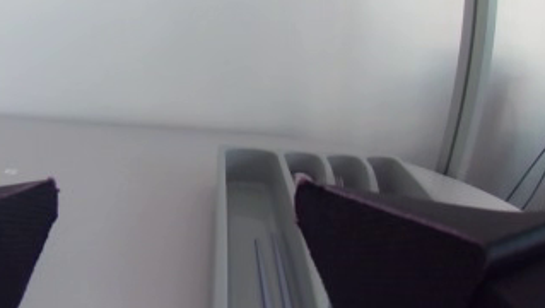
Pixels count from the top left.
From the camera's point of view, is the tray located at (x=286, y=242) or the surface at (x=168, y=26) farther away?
The surface at (x=168, y=26).

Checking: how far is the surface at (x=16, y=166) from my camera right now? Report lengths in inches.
Around 19.4 in.

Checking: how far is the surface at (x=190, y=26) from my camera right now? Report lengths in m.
Around 0.730 m.

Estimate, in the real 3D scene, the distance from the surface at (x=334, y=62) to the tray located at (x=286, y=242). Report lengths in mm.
Around 509 mm.

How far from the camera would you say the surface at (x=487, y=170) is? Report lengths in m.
Around 1.068 m.

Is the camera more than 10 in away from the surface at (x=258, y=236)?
Yes.

